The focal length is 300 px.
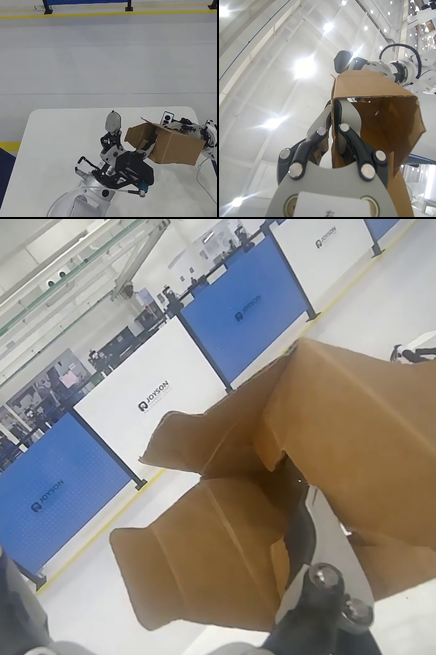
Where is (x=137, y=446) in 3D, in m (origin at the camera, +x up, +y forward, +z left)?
(-0.094, 3.203, 0.862)

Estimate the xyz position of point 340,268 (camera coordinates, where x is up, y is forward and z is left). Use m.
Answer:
(2.008, 4.122, -1.444)

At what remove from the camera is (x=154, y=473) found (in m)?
3.341

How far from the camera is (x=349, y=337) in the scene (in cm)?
307.3

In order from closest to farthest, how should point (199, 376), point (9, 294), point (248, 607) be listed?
point (248, 607)
point (199, 376)
point (9, 294)

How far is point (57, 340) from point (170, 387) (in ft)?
9.306

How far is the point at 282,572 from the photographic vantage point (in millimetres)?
128

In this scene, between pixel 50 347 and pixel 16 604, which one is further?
pixel 50 347

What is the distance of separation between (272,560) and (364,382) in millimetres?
79

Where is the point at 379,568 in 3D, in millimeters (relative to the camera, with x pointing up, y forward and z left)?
(-43, 105, -53)

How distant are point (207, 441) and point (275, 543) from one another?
0.181 ft

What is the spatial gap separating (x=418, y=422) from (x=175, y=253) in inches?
250.46

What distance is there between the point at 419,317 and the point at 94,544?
3369 millimetres

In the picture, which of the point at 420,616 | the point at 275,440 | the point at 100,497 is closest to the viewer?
the point at 275,440

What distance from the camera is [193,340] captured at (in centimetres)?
335.9

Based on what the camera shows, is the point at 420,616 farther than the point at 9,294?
No

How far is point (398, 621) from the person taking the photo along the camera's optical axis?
0.464m

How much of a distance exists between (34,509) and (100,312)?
3763 millimetres

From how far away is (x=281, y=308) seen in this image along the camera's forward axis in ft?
12.486

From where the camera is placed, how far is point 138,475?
3255mm

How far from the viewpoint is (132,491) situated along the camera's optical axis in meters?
3.226

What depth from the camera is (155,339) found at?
315.9 centimetres

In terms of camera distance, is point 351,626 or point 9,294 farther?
point 9,294
